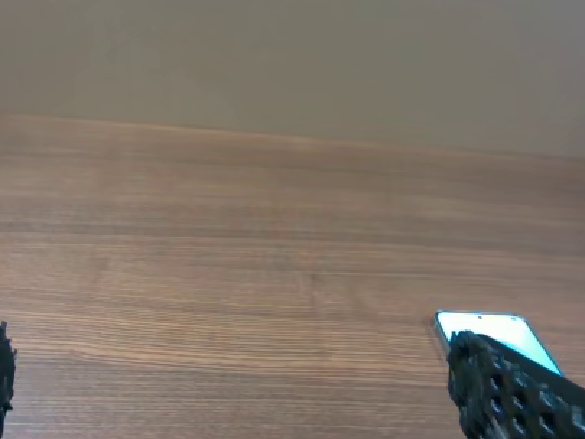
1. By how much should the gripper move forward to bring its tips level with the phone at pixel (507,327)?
19.2cm
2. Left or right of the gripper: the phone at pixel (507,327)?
right
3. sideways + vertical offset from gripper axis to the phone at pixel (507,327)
19.7cm right and 17.0cm down
